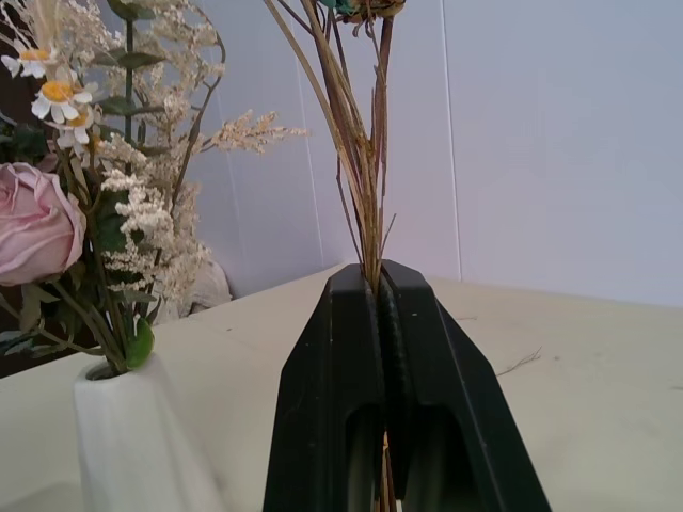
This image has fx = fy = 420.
What's the depth to point [114, 335]? Tell me briefly.
Answer: It's about 20.5 centimetres away.
How do point [410, 307] and point [106, 197] compare, which is closer to the camera? Tell me briefly.
Answer: I'd say point [410, 307].
Give me the depth of point [402, 346]. Tell me briefly.
Answer: Maybe 6.6 centimetres.
how far is point [76, 214] from point [114, 335] in real life
Tell me briefly.
Answer: Approximately 6.9 centimetres.
